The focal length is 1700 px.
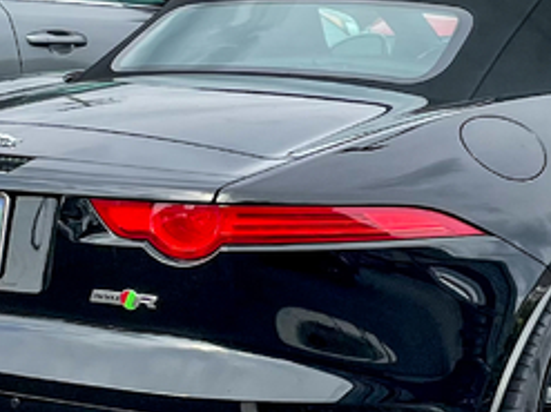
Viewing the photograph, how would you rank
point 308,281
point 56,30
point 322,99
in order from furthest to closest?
point 56,30, point 322,99, point 308,281

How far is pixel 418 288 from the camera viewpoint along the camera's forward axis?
3.33 meters

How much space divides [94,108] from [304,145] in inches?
26.4

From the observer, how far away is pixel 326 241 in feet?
10.8

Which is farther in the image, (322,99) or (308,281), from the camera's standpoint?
(322,99)

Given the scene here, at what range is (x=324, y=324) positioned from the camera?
3297 mm

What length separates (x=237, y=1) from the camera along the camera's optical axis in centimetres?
470

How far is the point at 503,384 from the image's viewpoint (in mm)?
3398

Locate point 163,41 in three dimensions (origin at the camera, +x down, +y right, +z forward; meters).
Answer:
(-0.45, -0.30, 4.71)

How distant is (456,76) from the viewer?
12.8 ft

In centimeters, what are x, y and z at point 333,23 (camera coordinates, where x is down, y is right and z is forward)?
(-47, 15, 438)

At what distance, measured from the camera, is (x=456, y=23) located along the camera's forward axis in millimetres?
4126

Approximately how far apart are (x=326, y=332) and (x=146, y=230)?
409 millimetres

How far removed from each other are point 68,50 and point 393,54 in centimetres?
294

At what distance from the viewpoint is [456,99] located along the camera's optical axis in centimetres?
382

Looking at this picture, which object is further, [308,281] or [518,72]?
[518,72]

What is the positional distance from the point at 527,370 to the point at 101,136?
1.03 meters

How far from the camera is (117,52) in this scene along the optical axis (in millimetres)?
4781

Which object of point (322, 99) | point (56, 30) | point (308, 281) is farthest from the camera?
point (56, 30)

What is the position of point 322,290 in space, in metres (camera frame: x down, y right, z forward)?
(0.16, 0.09, 3.29)

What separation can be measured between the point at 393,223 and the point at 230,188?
33cm

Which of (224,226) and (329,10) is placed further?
(329,10)

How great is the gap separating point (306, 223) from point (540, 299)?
21.3 inches
